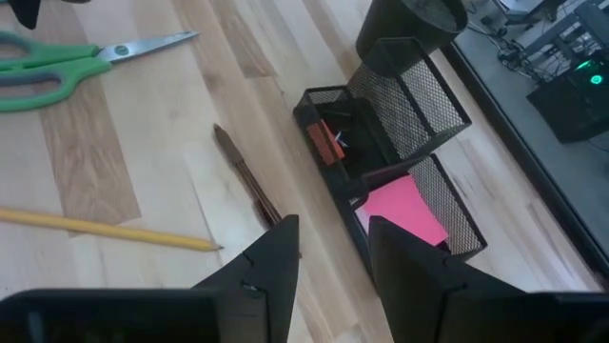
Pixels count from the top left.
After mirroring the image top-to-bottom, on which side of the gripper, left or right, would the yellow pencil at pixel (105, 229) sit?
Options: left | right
left
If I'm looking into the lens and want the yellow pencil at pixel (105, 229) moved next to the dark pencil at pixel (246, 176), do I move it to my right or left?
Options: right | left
left
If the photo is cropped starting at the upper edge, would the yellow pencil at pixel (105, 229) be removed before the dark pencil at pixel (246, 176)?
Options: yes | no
no
